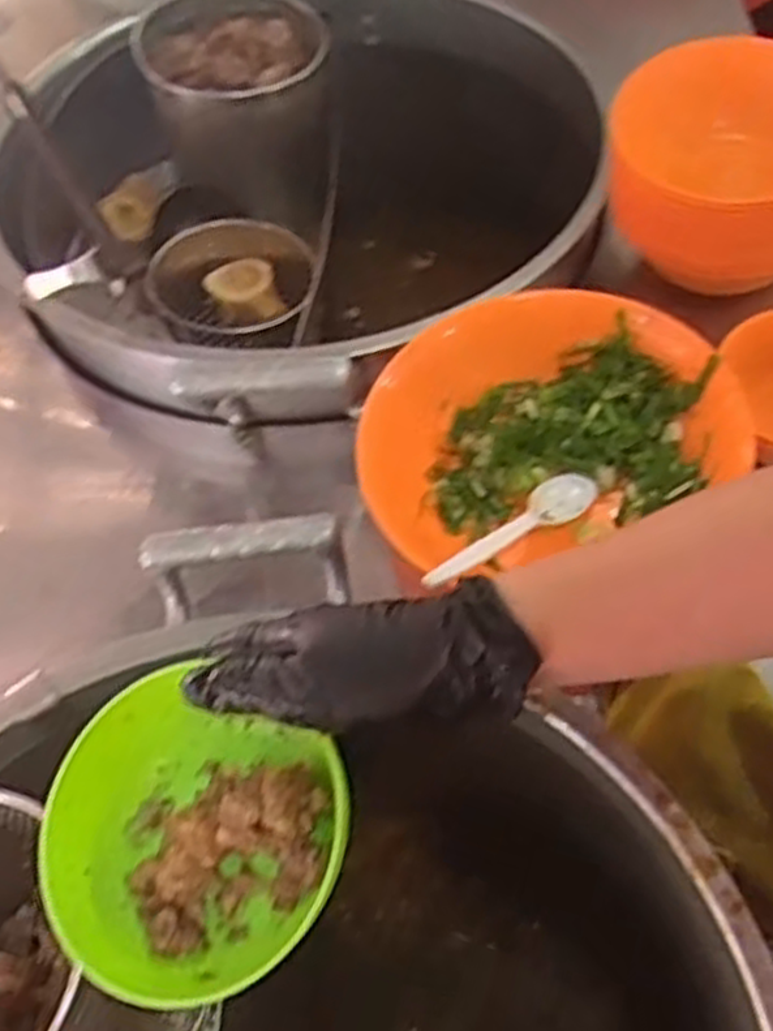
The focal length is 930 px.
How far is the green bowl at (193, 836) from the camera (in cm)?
39.7
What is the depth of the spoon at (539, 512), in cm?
52.7
